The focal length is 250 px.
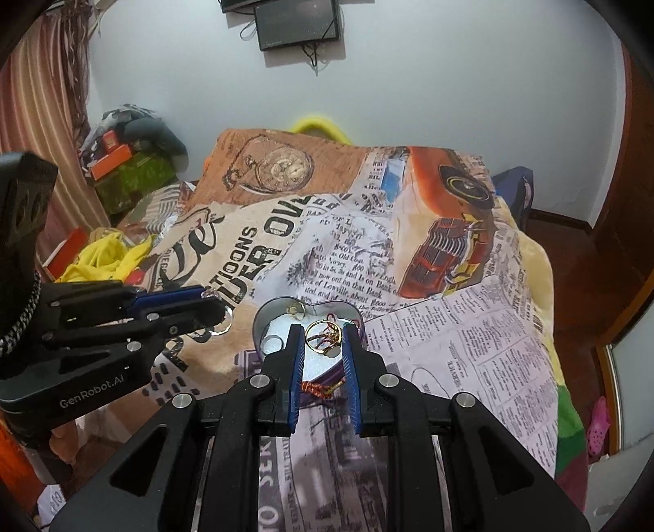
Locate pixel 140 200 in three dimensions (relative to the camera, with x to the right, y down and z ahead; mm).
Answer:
(-882, -348, 990)

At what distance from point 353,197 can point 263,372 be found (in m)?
0.38

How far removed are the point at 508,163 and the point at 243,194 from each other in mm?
1446

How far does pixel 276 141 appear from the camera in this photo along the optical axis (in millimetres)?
568

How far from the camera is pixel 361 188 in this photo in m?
0.51

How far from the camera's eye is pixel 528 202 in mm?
920

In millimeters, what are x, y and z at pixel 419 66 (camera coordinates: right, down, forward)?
(483, -983, 846)

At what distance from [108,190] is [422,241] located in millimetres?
1755

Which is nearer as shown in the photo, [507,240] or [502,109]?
[507,240]

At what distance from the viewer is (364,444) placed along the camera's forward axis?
155 mm

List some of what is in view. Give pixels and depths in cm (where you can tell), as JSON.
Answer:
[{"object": "plain gold ring", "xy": [321, 341]}, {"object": "tin", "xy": [269, 305], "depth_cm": 24.4}, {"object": "dark screen", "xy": [298, 20]}]

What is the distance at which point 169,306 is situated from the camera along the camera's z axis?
122mm

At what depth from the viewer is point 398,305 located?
0.848 feet

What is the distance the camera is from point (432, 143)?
112.6 cm

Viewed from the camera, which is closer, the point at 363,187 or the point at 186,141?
the point at 363,187

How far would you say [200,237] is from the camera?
344mm

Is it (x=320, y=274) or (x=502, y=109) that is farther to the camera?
(x=502, y=109)

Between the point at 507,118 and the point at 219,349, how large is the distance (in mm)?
1560
